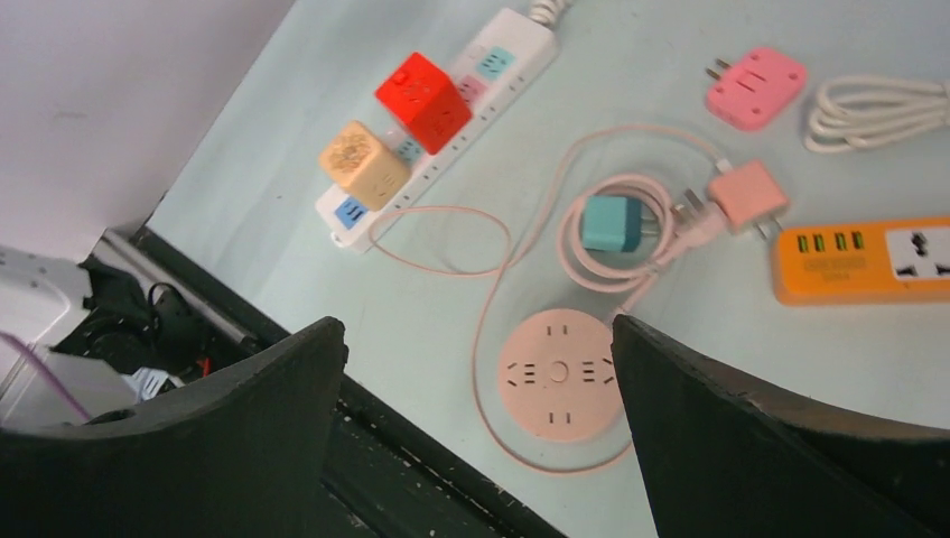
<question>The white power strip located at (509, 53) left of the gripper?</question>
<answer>No</answer>
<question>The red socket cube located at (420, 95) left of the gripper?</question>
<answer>Yes</answer>
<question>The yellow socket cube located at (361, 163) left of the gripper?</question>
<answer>Yes</answer>
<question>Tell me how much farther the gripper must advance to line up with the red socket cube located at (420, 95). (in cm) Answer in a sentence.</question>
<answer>For the fingertips to be even with the red socket cube located at (420, 95), the arm must advance 31.2 centimeters.</answer>
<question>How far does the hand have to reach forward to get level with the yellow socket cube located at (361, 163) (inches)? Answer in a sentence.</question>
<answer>Along where the gripper points, the separation between its tips and the yellow socket cube located at (361, 163) is 10.5 inches.</answer>
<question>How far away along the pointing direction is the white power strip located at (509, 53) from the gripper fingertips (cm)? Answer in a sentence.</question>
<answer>The forward offset of the white power strip located at (509, 53) from the gripper's fingertips along the tool axis is 39.4 centimeters.</answer>
